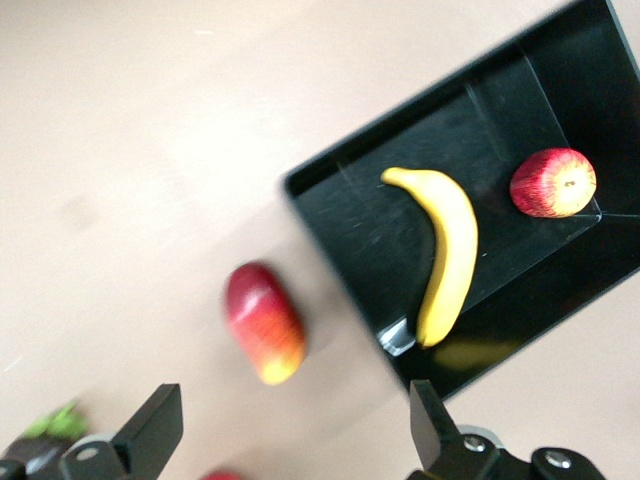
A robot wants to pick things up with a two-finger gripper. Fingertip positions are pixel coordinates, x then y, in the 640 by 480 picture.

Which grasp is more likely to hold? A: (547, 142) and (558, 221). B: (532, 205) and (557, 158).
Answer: A

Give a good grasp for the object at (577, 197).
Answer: [[548, 140], [548, 226]]

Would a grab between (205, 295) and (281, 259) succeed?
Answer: No

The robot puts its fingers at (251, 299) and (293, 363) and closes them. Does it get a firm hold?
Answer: No

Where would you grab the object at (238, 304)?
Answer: [[229, 338], [302, 300]]

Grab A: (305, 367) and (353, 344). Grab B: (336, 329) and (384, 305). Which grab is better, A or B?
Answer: B

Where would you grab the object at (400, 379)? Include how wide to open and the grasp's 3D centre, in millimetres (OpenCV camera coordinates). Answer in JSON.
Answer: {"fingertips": [[348, 324], [372, 310]], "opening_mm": 27, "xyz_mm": [36, 70, 374]}

